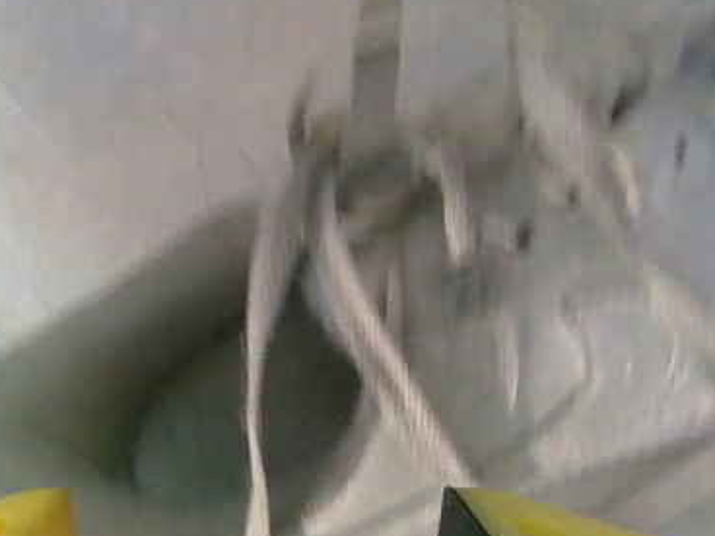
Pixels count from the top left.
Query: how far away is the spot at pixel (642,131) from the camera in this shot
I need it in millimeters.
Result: ~147 millimeters
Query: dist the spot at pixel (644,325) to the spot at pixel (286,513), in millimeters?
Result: ~76 millimeters
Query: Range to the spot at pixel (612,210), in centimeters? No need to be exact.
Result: ~14 centimeters
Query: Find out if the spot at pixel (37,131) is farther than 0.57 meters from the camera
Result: No
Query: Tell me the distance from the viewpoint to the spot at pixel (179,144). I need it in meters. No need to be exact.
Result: ~0.30 meters
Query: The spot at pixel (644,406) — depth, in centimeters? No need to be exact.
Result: ~16 centimeters
